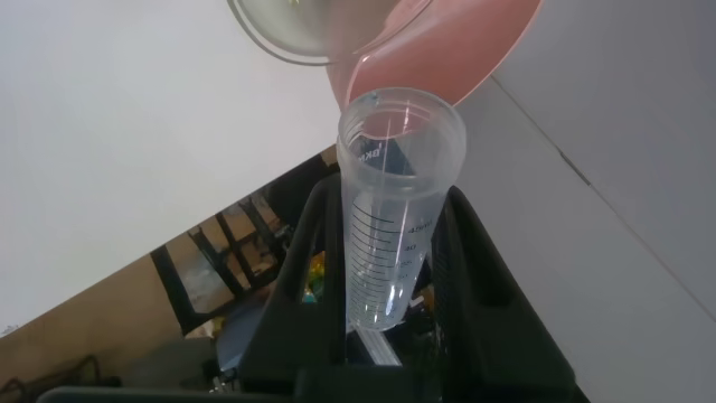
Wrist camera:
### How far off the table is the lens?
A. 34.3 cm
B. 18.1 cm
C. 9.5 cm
B

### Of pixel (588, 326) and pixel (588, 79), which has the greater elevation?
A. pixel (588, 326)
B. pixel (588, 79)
A

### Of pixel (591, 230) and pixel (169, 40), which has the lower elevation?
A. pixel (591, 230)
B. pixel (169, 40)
B

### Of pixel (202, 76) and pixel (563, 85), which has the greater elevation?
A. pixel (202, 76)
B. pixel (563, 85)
B

